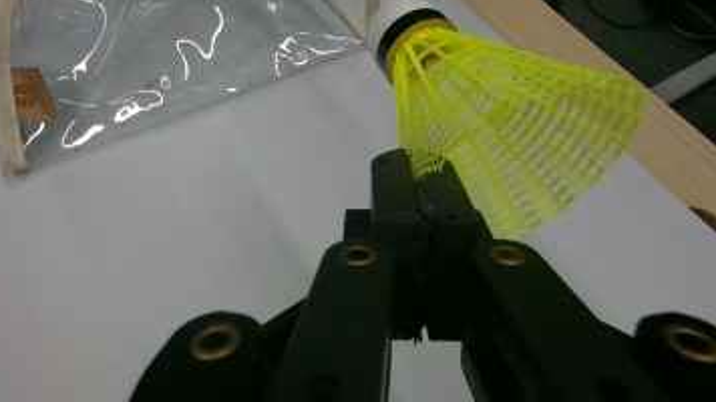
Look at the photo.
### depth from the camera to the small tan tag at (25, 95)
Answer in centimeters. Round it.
Estimated at 25 centimeters.

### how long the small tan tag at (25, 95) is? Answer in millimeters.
It's about 30 millimeters long.

